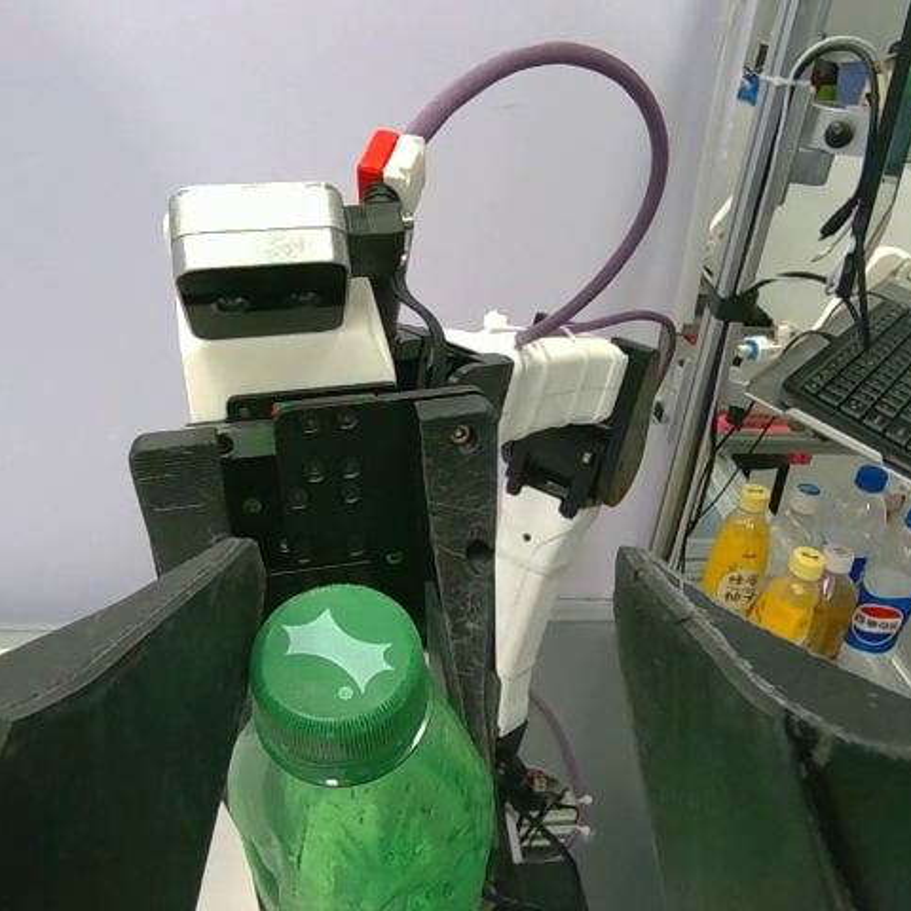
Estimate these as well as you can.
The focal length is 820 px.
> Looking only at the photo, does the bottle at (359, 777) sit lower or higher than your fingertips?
lower
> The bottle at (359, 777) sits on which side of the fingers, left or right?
left
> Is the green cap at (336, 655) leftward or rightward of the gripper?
left
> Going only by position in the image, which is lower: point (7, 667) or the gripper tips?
point (7, 667)
